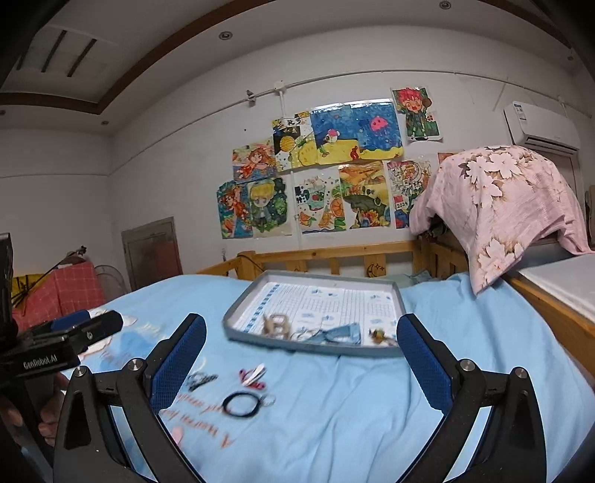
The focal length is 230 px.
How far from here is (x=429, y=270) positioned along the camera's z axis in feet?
3.418

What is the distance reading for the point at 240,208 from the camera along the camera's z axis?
1398mm

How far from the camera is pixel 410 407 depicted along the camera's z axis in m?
0.193

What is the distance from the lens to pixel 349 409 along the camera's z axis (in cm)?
23.1

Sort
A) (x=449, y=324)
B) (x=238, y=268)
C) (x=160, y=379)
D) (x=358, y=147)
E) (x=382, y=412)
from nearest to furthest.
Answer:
(x=160, y=379) → (x=382, y=412) → (x=449, y=324) → (x=358, y=147) → (x=238, y=268)

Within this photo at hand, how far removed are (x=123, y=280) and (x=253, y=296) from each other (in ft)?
6.454

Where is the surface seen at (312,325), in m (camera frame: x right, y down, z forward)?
(0.027, 0.147, 0.438)

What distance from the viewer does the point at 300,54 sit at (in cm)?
110.3

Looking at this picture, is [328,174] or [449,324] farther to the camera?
[328,174]

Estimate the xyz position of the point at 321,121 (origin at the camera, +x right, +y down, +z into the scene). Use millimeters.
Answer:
(131, -749, 1164)

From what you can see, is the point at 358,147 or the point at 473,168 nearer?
the point at 473,168

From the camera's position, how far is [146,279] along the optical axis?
183.4cm

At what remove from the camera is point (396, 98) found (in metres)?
1.013

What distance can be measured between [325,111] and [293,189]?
511 mm

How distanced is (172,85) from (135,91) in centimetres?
39.6

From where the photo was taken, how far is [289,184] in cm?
128.4

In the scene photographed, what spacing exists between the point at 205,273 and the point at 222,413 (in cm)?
86.2

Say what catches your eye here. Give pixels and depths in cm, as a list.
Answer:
- blue bedspread (384,405): 22.1 cm
